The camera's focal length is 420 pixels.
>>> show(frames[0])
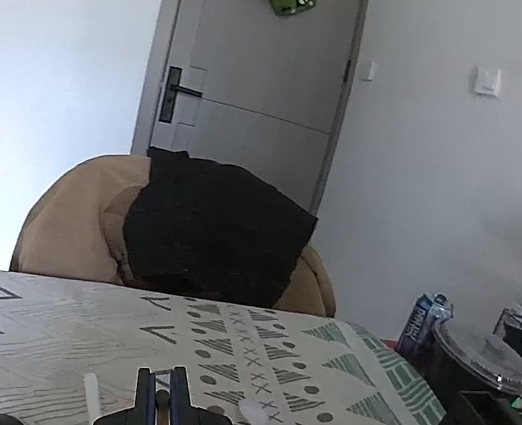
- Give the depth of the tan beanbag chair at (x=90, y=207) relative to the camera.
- approx. 58.4 cm
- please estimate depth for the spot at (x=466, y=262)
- approx. 108.9 cm
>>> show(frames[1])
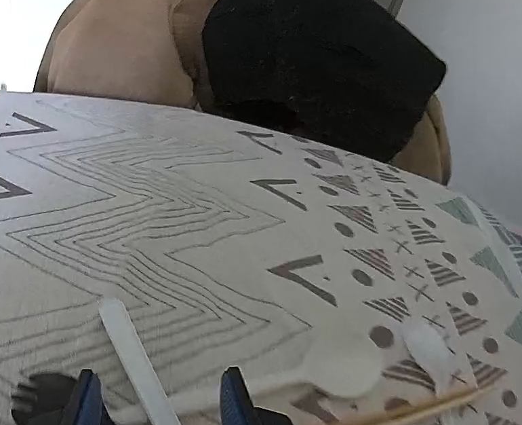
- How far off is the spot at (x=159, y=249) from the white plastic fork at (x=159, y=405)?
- approx. 9.5 cm
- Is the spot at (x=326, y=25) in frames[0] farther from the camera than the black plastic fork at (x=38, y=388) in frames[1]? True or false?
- true
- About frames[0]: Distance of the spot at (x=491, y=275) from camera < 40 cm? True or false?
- false
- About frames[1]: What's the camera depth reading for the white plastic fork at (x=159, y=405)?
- approx. 15.3 cm
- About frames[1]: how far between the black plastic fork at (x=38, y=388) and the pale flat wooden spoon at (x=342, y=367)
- approx. 15.2 cm
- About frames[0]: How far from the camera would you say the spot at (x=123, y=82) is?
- approx. 155.9 cm
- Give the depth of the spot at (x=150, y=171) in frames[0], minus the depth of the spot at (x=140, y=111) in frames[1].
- 31.4 cm
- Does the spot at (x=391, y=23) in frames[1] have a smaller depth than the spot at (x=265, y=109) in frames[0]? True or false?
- true
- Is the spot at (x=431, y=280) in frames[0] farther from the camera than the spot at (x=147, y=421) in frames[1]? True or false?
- true
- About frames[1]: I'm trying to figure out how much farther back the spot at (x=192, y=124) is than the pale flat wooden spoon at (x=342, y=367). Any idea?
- approx. 14.4 cm
